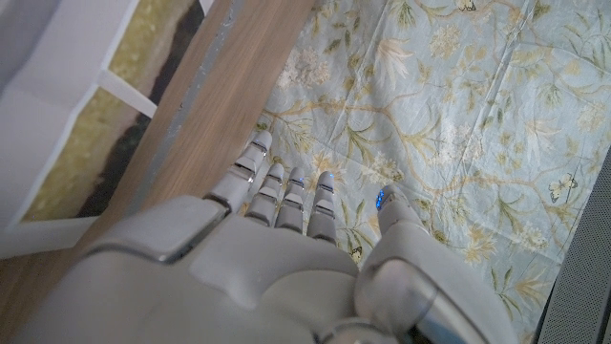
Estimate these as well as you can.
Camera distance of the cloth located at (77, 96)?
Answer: It's 11.3 cm away.
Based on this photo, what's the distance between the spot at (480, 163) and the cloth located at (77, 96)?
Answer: My estimate is 71.6 cm.
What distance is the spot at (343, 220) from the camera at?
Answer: Approximately 52.6 cm.
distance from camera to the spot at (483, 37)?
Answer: The camera is 54.2 cm from the spot at (483, 37).
